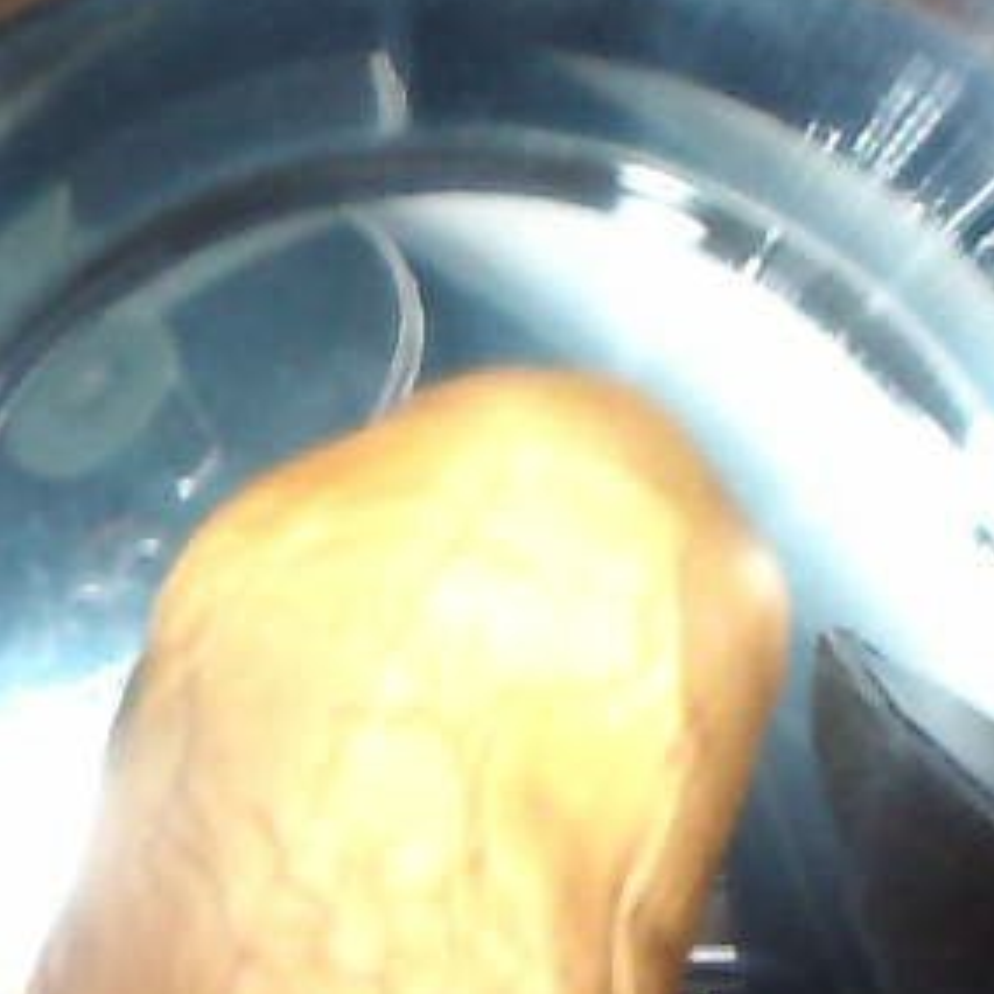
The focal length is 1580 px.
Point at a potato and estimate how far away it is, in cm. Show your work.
Pixel: (435, 750)
Edge pixels: (125, 716), (706, 886)
Apparent size = sqrt((706 - 125)^2 + (886 - 716)^2) = 605 px
Actual size: about 4.1 cm
Distance from the camera = focal length * actual size / apparent size = 1580 * 4.1 / 605 = 10.7 cm
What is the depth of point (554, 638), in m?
0.11
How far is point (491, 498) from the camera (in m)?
0.11
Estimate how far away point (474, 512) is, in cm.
11.1
